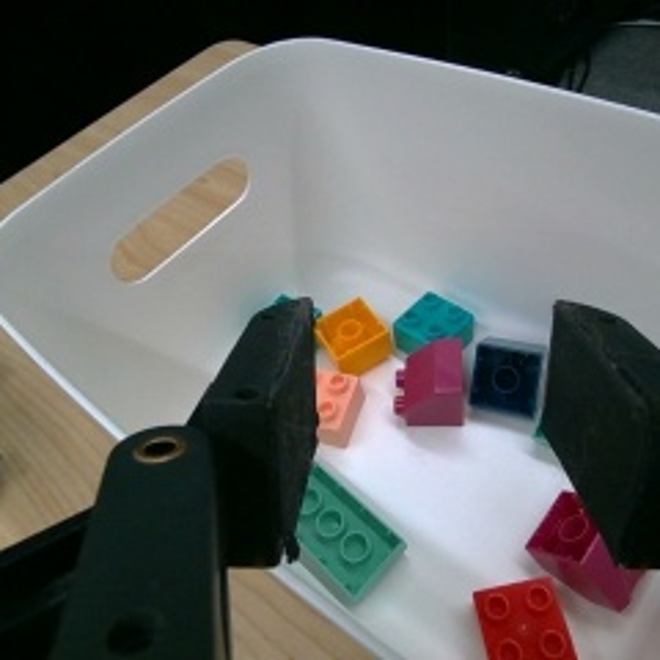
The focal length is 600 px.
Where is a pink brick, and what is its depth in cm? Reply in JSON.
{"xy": [336, 402], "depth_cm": 29.1}
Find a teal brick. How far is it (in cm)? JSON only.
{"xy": [433, 320], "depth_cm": 31.5}
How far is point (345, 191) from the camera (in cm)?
32.5
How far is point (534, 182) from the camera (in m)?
0.247
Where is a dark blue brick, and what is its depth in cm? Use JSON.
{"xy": [507, 378], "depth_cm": 29.1}
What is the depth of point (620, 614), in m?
0.236
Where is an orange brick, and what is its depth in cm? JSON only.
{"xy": [353, 334], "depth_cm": 32.3}
